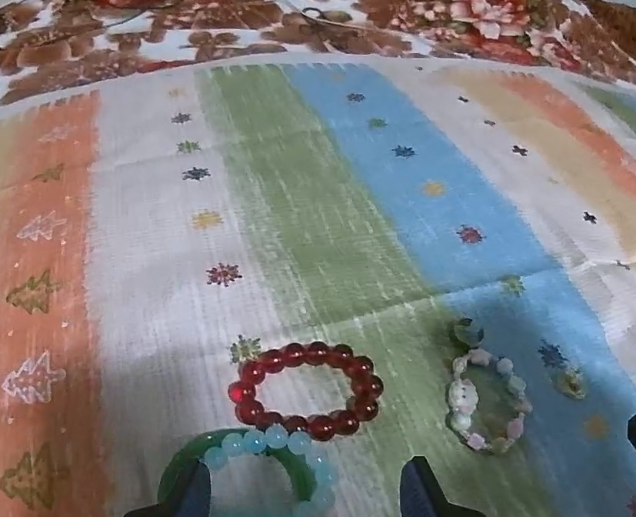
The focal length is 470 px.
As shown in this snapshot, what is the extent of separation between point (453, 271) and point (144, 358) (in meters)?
0.215

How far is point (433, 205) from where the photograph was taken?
38.1 centimetres

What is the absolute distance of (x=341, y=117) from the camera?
0.478m

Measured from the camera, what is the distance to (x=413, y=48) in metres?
0.692

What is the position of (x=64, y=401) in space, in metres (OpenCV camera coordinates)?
(-0.144, 0.075, 0.230)

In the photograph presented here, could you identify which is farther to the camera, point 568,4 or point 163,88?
point 568,4

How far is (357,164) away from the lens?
41.5 centimetres

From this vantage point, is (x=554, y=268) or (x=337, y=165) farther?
(x=337, y=165)

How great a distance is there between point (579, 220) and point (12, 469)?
47.8cm

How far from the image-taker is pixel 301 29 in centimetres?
68.9

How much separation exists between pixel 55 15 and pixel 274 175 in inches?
25.51

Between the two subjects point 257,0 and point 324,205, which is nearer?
point 324,205

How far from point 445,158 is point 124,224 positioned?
0.961 feet

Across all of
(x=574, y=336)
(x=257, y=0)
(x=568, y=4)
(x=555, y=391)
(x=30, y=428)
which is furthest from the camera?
(x=568, y=4)

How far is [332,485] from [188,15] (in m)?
0.740

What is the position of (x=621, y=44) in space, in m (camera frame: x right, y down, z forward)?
(0.719, -0.562, 0.892)

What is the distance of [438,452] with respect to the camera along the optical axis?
0.746 feet

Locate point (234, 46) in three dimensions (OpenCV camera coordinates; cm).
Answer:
(-11.3, -30.6, 61.8)

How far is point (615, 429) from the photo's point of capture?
0.242 metres

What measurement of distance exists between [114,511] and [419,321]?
0.208 meters

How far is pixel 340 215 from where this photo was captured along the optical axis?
36.1cm

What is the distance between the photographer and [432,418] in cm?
24.2

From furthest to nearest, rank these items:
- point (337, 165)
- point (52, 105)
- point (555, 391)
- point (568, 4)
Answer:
point (568, 4), point (52, 105), point (337, 165), point (555, 391)
